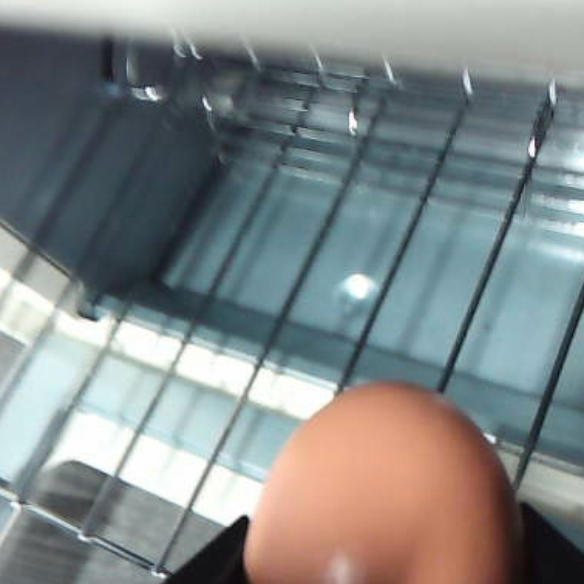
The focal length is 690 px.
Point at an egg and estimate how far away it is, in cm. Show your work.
Position in the image: (385, 536)
Endpoints: (244, 560), (518, 560)
Apparent size = 518 - 244 = 274 px
Real size ≈ 3.7 cm
Depth = focal length * real size / apparent size = 690 * 3.7 / 274 = 9.3 cm
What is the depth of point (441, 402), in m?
0.106
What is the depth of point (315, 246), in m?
0.243
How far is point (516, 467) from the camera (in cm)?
17.6
